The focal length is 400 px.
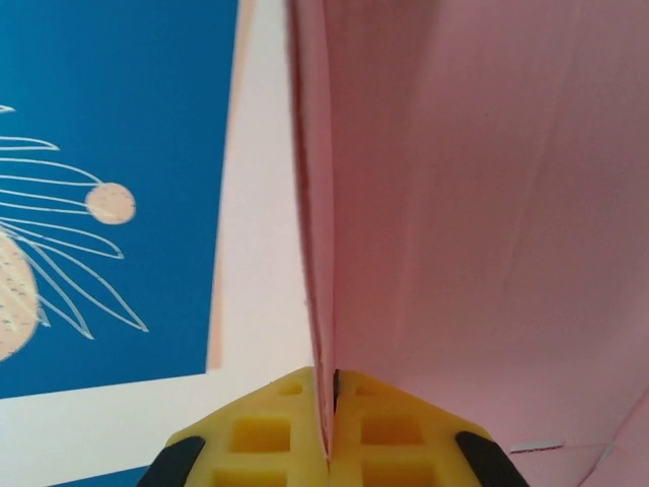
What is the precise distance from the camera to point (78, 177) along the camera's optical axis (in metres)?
0.309

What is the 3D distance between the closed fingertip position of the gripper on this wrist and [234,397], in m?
0.409

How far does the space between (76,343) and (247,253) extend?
17.7 cm

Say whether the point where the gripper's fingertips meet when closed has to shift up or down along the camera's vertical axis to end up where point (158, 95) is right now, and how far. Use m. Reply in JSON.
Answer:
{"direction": "up", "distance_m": 0.149}

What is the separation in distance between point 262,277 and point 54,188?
0.636 ft

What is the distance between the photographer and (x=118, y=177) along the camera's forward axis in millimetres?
320

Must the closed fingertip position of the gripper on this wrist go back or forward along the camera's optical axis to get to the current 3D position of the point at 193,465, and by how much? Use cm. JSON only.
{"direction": "back", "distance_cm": 3.4}

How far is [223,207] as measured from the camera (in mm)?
363

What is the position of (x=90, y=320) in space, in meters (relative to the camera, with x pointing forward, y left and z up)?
(0.360, 0.214, -0.070)

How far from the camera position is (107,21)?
276 millimetres

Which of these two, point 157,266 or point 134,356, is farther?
point 134,356

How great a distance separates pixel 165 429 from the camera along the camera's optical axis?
0.445m

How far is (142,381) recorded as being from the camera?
408mm

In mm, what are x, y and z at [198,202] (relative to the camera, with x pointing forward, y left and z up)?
(352, 112, 36)

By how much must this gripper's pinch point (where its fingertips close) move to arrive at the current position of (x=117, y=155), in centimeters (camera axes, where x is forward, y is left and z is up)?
(22.0, 16.6, 10.4)

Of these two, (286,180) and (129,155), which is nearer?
(129,155)

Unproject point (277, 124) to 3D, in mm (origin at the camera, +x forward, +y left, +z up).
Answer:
(348, 42, 104)

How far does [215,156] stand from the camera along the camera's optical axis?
342mm

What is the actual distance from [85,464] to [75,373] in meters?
0.125

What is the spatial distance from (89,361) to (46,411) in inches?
2.66

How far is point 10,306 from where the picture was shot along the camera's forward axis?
0.330m

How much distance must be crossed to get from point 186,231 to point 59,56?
158mm

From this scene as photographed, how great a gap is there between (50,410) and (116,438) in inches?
3.02

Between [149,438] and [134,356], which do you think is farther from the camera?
[149,438]

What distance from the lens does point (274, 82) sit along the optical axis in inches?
13.11

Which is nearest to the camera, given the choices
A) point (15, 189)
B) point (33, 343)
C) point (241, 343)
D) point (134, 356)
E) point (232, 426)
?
point (232, 426)

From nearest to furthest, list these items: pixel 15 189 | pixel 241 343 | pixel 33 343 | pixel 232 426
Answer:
pixel 232 426 → pixel 15 189 → pixel 33 343 → pixel 241 343
